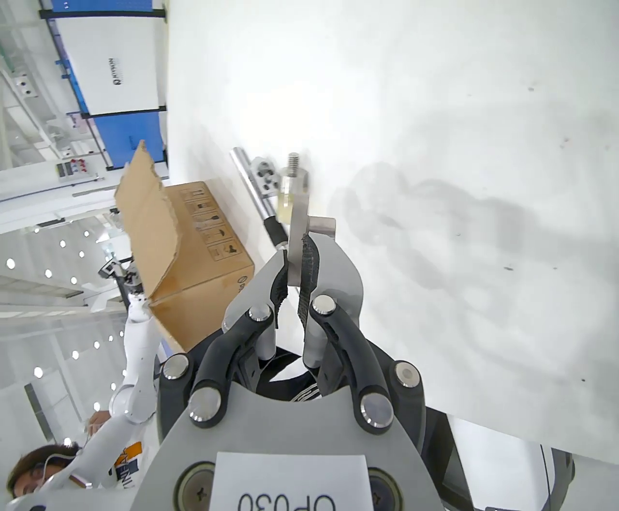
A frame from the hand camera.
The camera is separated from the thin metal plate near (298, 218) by thirteen centimetres.
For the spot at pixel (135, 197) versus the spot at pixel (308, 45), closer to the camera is the spot at pixel (308, 45).
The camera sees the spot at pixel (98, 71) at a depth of two hundred forty-three centimetres.
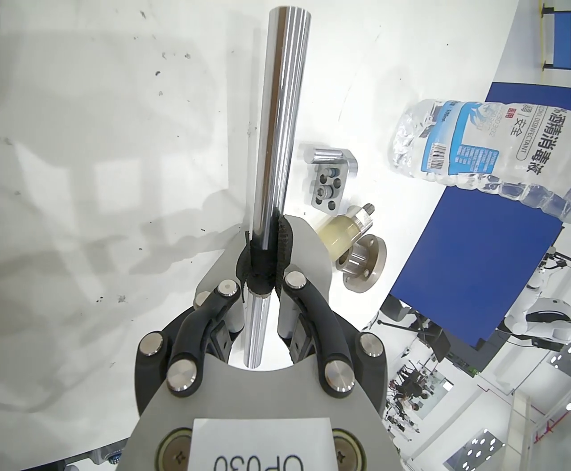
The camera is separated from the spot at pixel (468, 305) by forty-nine centimetres.
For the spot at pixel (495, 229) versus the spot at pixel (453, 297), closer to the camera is the spot at pixel (495, 229).
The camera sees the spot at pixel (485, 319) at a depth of forty-six centimetres.
